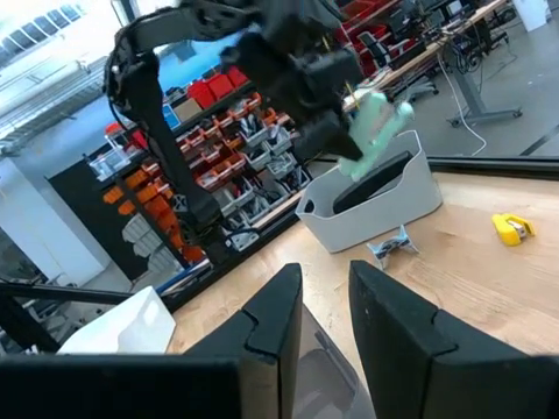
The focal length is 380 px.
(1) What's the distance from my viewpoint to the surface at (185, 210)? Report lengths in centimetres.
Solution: 70.6 cm
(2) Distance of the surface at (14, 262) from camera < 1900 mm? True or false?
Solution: False
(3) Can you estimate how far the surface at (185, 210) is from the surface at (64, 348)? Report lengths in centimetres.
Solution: 32.7 cm
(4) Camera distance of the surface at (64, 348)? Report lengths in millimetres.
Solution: 676 mm
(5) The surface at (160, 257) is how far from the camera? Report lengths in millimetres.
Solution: 2974 mm
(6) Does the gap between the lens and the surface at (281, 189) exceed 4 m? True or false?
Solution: False
